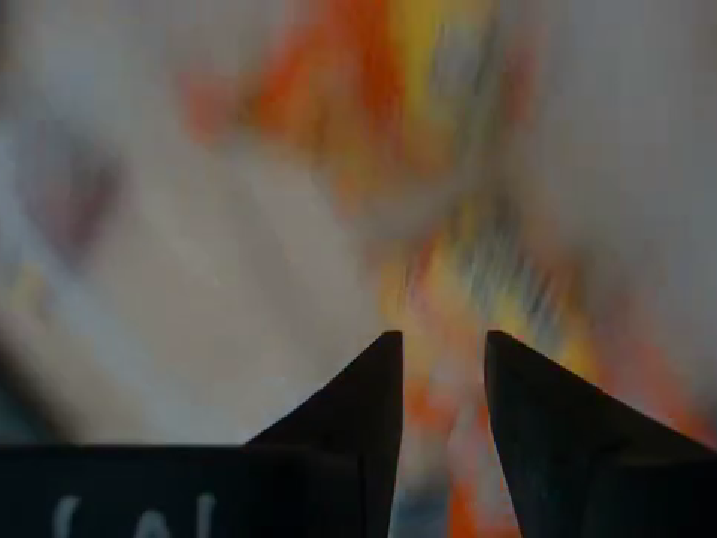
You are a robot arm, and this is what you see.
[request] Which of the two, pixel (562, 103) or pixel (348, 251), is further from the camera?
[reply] pixel (348, 251)
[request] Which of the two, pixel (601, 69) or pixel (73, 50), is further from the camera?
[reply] pixel (73, 50)
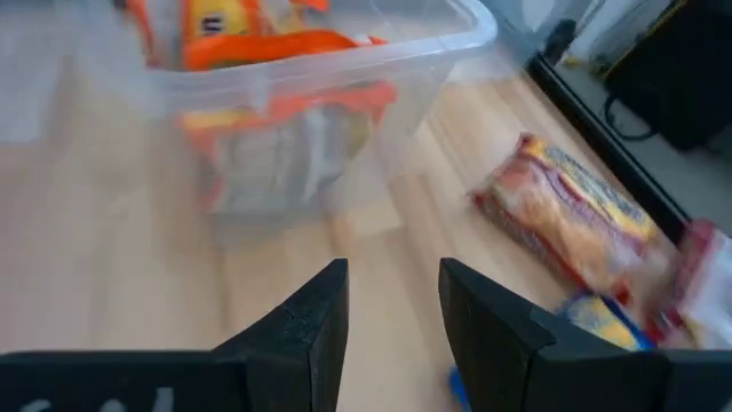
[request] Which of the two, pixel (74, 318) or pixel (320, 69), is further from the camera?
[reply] pixel (74, 318)
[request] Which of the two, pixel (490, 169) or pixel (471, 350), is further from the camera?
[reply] pixel (490, 169)
